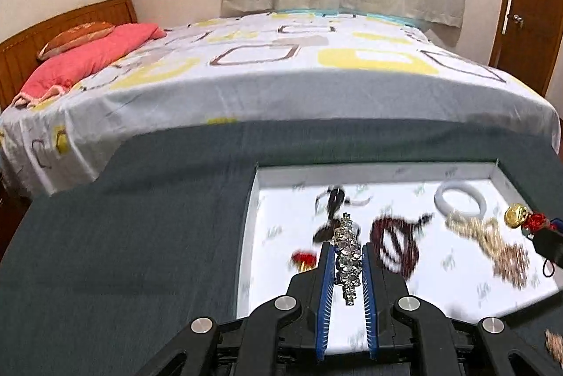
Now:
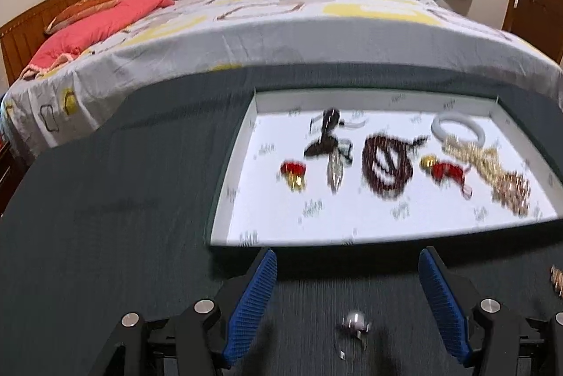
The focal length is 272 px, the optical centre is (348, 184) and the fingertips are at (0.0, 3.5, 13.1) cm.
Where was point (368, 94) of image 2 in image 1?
[371, 168]
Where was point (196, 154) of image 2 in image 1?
[202, 233]
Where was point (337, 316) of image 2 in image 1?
out of view
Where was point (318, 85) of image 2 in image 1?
[322, 161]
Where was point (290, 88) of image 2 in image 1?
[293, 164]
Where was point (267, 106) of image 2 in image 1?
[271, 181]
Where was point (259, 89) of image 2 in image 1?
[262, 163]
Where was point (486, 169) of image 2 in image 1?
[488, 244]
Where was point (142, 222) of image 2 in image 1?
[154, 311]
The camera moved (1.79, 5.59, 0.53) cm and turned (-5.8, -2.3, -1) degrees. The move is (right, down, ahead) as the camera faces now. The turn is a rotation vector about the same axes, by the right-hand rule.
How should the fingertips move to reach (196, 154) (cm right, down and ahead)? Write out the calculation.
Same point in image 1: (202, 233)
Lens distortion: too large to triangulate
Depth ≈ 25.8 cm
Right of the camera ≈ -16.3 cm
Down from the camera ≈ -3.2 cm
Offset = (right, down, depth) - fingertips = (-16.3, -3.2, 25.8) - (0.0, 3.5, 13.1) = (-16.3, -6.7, 12.7) cm
Between the fingers? no
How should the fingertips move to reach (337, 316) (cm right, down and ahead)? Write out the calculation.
Same point in image 1: out of view, so can't triangulate
Depth ≈ 15.8 cm
Right of the camera ≈ -0.7 cm
Down from the camera ≈ 8.4 cm
Offset = (right, down, depth) - fingertips = (-0.7, 8.4, 15.8) - (0.0, 3.5, 13.1) = (-0.7, 4.9, 2.7) cm
Between the fingers? no
